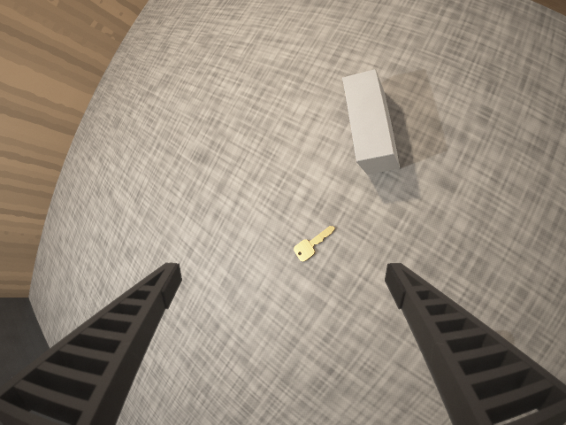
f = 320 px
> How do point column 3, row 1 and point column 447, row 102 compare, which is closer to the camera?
Point column 447, row 102
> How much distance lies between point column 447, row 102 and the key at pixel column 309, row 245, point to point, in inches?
Roughly 8.2 inches
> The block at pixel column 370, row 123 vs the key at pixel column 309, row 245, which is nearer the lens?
The block
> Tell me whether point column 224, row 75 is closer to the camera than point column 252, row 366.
No
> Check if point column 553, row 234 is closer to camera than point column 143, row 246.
Yes
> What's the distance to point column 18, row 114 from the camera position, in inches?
Roughly 19.3 inches
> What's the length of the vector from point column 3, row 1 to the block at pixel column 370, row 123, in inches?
Roughly 27.6 inches
